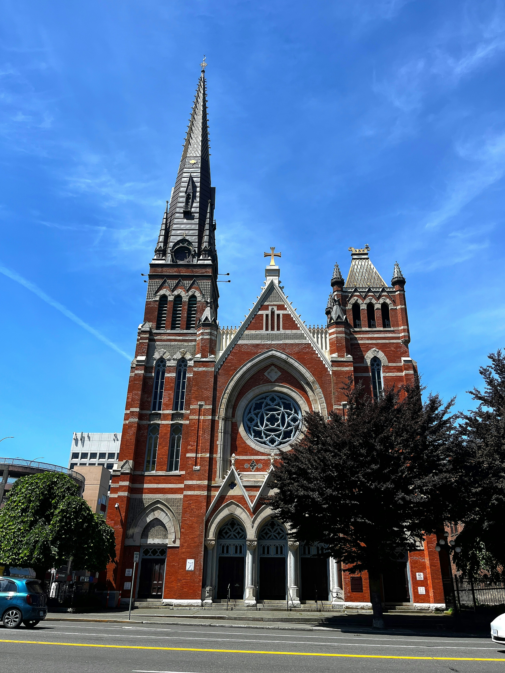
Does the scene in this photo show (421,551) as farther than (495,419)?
Yes

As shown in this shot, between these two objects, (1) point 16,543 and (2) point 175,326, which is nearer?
(1) point 16,543

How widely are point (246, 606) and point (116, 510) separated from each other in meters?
9.53

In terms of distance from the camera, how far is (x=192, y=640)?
44.0 feet

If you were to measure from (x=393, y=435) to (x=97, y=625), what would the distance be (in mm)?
13031

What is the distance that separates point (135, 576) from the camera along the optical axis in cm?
2495

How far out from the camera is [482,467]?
20506 millimetres

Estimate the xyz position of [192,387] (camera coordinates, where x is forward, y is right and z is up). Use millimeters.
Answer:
(33102, -3821, -3236)

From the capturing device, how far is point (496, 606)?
82.7 ft

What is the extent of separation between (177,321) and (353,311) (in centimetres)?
1260

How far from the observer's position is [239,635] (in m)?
15.3

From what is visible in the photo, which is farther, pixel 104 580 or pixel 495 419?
pixel 104 580

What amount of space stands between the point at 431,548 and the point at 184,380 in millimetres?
17890

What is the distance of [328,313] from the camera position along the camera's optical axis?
122 ft

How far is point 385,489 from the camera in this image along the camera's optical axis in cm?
1977

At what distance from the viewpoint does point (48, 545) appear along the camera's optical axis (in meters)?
25.1

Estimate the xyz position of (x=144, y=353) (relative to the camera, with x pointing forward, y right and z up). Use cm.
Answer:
(3521, -730, -112)

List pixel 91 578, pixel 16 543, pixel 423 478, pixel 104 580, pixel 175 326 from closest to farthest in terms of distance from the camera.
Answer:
pixel 423 478 → pixel 16 543 → pixel 104 580 → pixel 175 326 → pixel 91 578

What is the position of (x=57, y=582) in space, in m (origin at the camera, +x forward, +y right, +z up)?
(29.62, -11.08, -13.99)

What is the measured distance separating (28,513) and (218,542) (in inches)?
407

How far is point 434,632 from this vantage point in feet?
59.2

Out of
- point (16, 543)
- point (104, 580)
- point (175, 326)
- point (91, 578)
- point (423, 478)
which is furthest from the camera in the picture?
point (91, 578)

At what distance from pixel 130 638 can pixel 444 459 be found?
13770 mm
